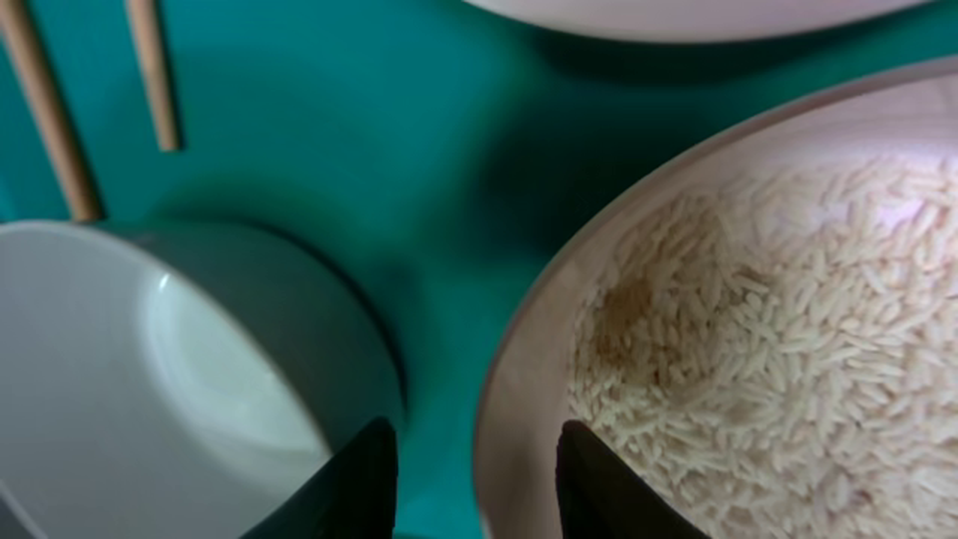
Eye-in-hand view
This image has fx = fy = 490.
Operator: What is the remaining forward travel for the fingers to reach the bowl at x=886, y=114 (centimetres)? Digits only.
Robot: 0.6
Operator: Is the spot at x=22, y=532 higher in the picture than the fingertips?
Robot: no
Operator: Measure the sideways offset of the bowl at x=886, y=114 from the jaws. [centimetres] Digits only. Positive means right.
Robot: +6.4
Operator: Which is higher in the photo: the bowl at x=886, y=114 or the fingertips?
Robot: the bowl at x=886, y=114
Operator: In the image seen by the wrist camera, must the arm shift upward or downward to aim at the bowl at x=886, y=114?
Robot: up
